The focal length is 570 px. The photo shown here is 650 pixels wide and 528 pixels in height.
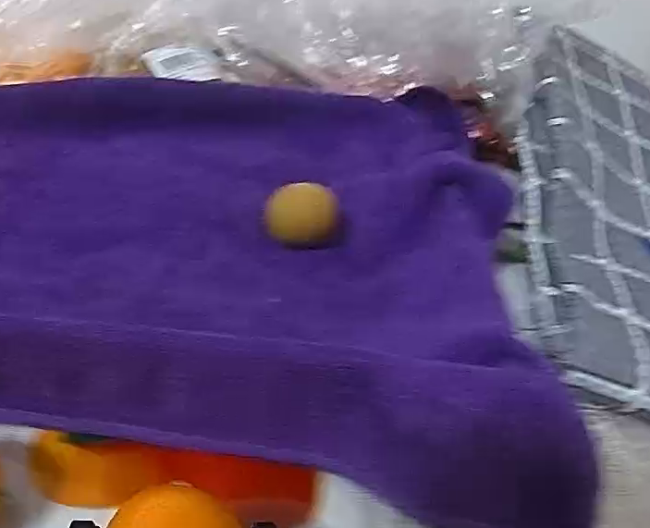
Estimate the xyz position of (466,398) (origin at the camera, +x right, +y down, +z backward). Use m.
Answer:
(0.036, 0.031, -0.135)

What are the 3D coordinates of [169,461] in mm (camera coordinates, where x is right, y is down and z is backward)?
(-42, 54, -145)

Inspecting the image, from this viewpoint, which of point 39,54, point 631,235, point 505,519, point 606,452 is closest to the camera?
point 505,519

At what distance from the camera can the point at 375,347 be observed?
178 millimetres

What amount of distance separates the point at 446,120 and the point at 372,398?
22.4 centimetres

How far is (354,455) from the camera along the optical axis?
5.55 inches

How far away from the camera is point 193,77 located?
1.105 feet

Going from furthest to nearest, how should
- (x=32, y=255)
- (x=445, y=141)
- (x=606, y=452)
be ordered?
(x=445, y=141) > (x=32, y=255) > (x=606, y=452)

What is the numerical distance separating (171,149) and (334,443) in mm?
206

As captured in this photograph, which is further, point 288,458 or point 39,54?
point 39,54

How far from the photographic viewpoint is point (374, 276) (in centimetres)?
21.8

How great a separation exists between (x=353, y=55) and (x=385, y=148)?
0.324 ft

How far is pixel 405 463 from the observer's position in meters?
0.134

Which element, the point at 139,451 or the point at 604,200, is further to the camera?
the point at 604,200

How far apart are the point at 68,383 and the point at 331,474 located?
0.076 metres

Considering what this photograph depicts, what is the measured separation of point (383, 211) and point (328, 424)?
11.6cm

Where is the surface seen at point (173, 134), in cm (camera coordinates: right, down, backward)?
(-7.9, -7.3, -30.2)

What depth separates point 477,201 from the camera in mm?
230

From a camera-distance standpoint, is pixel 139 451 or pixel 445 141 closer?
pixel 139 451

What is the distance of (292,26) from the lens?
0.358 m

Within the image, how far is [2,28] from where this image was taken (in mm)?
353

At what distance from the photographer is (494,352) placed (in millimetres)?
150

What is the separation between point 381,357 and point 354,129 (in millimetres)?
190
